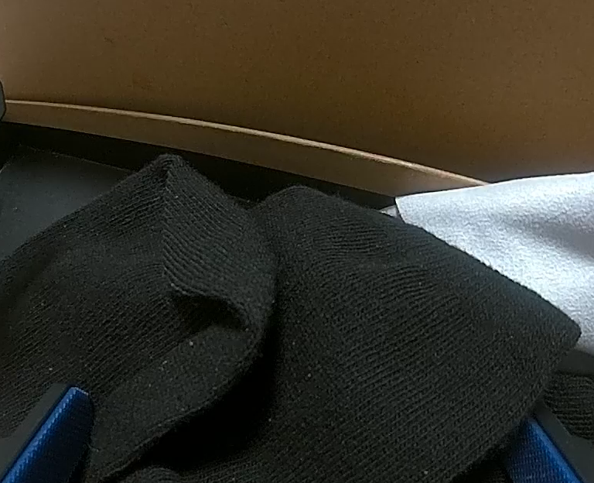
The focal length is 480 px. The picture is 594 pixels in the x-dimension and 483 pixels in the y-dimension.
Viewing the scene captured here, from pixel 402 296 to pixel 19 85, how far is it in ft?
0.605

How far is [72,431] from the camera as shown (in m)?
0.084

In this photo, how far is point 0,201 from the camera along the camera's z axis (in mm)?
185

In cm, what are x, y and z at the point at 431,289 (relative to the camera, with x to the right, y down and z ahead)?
(2.5, 0.9, 8.7)

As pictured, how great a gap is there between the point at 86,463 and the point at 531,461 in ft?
0.300

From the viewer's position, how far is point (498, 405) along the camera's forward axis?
7.5cm

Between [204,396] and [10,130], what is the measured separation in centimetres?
18.8

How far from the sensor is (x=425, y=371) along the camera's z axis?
80 mm

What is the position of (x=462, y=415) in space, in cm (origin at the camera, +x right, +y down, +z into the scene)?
(2.9, 3.0, 7.6)

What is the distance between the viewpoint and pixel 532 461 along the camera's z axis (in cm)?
7.6

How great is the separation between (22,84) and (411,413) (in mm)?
197

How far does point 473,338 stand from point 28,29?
0.177 meters

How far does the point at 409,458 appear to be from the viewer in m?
0.073

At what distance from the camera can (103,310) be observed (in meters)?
0.096

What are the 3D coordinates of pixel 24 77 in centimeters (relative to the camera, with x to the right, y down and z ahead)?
(-11.6, -7.1, 17.0)

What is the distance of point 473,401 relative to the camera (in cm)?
7.6

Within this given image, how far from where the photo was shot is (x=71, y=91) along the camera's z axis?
6.49 inches
